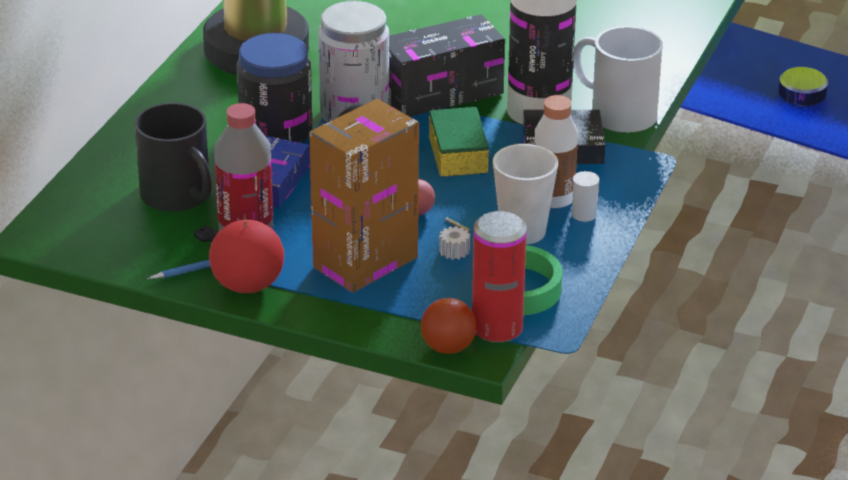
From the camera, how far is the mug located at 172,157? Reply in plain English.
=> Looks like 266 centimetres.
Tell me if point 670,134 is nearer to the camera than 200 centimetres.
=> No.
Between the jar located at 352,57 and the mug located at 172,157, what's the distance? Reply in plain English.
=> Around 25 centimetres, point to point.
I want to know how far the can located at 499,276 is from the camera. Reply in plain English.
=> About 245 centimetres from the camera.
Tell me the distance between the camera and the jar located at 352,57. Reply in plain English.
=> I'd say 277 centimetres.
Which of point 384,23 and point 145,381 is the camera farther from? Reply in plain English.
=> Point 145,381 is deeper.
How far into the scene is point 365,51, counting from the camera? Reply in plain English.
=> Roughly 277 centimetres.
